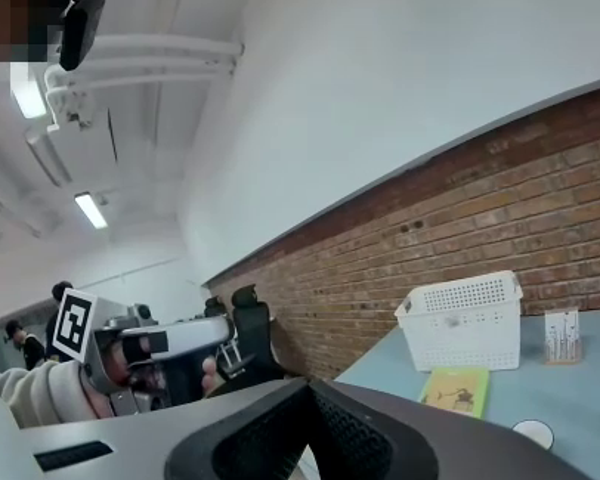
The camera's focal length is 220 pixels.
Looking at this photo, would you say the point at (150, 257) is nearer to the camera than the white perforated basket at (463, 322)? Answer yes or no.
no

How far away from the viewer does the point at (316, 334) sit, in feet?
5.4 feet

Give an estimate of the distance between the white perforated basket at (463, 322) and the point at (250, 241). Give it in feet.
5.4 feet

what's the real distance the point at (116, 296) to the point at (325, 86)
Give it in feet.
14.3 feet

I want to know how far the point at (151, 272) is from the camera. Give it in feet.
12.1 feet

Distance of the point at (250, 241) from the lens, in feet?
6.2 feet

